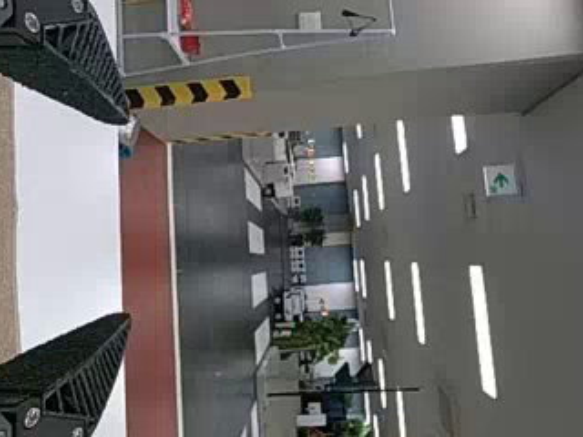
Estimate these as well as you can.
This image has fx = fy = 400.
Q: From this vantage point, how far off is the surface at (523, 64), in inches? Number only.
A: 85.3
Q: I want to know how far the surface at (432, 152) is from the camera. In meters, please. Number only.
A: 5.183
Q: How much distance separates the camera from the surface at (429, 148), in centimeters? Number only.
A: 535.1
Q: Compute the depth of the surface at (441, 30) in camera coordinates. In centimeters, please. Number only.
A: 216.7
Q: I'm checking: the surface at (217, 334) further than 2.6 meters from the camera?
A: yes
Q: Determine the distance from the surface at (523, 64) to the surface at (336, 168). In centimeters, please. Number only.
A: 913.1
